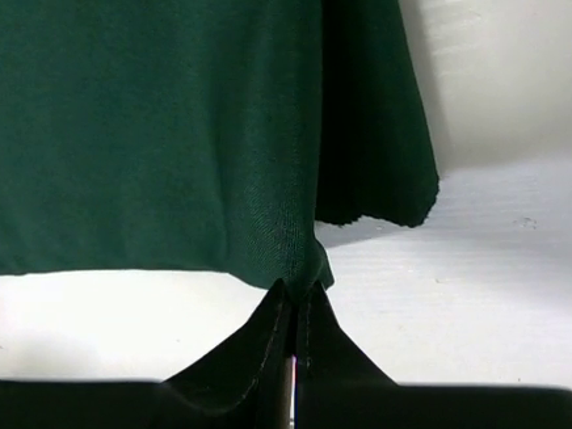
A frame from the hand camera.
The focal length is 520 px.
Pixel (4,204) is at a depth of 247 mm.
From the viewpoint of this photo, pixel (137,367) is 322 mm away.
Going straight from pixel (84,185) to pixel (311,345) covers 150 mm.
